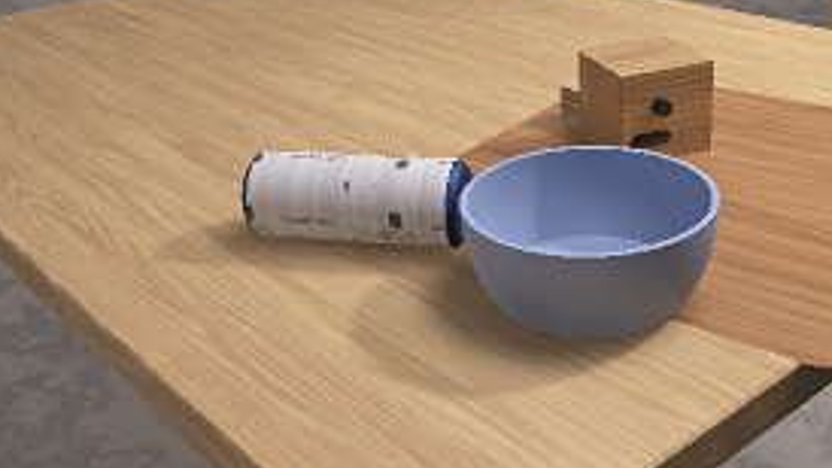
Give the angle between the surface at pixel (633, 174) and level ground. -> 84 degrees.
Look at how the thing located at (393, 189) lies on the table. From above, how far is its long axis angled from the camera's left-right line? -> 17 degrees.
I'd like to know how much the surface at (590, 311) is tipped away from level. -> 71 degrees.
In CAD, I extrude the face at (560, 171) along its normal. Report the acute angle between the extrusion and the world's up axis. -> 85 degrees.
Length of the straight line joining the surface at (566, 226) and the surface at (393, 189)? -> 10.5 centimetres.
